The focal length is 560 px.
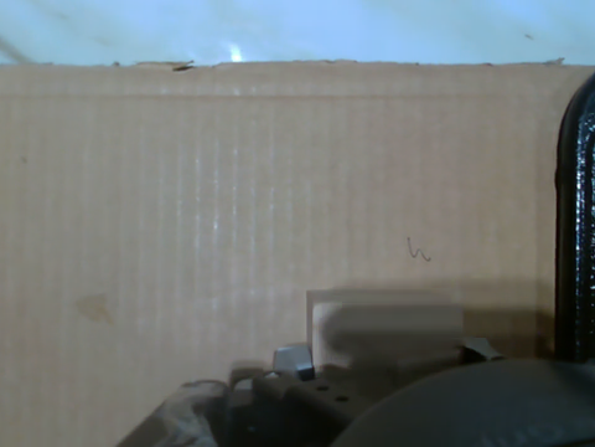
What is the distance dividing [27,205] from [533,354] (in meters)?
0.22

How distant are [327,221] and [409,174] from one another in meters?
0.04

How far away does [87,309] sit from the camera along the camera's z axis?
235 millimetres

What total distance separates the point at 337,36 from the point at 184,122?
0.253ft

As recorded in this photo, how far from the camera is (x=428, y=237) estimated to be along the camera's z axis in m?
0.24

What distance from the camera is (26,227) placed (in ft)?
0.78

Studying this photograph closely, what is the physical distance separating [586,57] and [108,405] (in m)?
0.25

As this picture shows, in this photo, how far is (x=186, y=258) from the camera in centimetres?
23.8

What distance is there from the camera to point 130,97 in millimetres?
241

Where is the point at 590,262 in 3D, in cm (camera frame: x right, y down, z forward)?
(11.7, 1.6, 22.9)

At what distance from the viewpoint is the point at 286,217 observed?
24.0 cm

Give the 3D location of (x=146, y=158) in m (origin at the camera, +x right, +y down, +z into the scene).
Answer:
(-0.065, -0.028, 0.240)

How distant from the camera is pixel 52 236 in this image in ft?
0.78

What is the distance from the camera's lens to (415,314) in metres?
0.24

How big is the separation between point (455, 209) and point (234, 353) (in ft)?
0.37

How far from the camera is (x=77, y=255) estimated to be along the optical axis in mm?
237

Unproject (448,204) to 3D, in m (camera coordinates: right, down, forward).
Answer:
(0.064, -0.008, 0.241)

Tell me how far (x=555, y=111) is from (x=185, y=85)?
0.16 meters
